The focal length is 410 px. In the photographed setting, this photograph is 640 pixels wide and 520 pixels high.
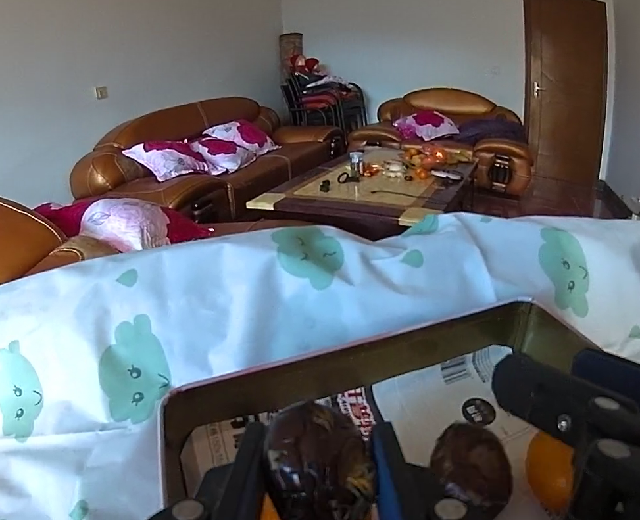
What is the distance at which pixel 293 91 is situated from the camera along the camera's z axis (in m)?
3.95

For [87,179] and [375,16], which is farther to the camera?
[375,16]

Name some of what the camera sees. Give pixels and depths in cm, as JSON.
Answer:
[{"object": "bench", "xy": [225, 331], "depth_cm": 21.5}, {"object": "tin tray", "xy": [330, 354], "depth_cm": 17.5}]

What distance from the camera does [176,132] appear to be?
2642 mm

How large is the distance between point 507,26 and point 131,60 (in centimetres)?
347.1

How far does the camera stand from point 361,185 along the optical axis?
1.75 metres

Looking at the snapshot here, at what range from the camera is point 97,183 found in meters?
2.11

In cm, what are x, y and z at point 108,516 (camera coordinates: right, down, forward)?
(-9.4, 10.8, 13.1)

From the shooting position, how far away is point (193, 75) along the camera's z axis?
10.141ft

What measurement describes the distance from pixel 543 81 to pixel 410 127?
5.573ft

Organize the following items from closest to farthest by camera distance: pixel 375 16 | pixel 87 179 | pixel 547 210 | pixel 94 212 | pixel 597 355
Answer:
pixel 597 355 < pixel 94 212 < pixel 87 179 < pixel 547 210 < pixel 375 16

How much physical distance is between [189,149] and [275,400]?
2437 millimetres

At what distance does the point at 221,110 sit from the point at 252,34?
1298 mm

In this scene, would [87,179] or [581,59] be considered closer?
[87,179]

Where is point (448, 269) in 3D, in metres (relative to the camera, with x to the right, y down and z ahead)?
(0.076, 0.004, 0.231)

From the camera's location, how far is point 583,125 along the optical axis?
3.42 meters

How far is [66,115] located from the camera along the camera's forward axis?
6.911 feet

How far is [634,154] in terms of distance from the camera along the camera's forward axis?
2738mm
